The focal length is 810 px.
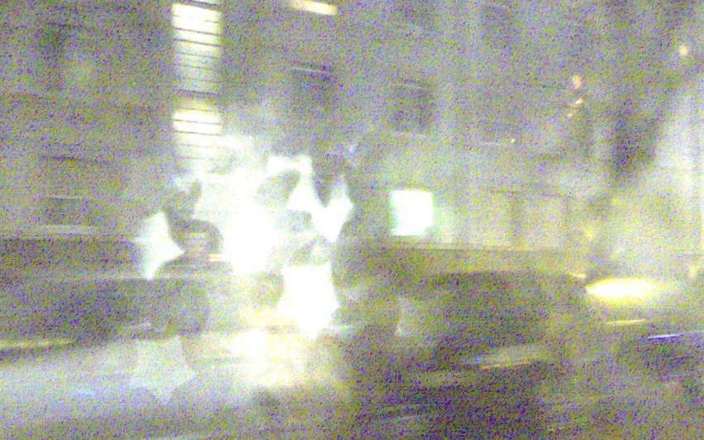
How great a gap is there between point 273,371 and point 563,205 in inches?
978

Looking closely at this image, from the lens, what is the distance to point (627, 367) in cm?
831

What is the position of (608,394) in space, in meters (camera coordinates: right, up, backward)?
(2.72, -1.82, -9.22)

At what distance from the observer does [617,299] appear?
326 inches

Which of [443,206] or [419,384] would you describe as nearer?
[419,384]

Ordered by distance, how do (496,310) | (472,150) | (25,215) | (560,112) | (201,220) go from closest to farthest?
1. (496,310)
2. (25,215)
3. (201,220)
4. (472,150)
5. (560,112)

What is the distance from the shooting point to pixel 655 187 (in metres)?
32.3

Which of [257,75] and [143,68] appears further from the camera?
[257,75]

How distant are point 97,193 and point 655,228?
21797 mm

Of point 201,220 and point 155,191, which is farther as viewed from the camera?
point 201,220

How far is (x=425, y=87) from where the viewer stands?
25463 millimetres

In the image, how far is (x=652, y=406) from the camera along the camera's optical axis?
27.4 ft

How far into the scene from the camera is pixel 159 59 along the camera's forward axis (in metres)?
19.7

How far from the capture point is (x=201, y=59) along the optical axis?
68.6ft

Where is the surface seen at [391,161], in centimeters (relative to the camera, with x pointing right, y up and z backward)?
(107, 164, -2419)

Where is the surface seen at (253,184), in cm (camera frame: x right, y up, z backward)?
(-263, 89, -2125)

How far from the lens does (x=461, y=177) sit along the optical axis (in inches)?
1022

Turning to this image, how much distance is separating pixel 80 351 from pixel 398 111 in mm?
21062

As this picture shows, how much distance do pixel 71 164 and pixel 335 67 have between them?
27.2 ft

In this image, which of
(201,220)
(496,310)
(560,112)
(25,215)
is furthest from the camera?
(560,112)

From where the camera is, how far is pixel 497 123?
28885mm

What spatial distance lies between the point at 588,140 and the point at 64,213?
19.2 metres

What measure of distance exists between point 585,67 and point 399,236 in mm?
10580
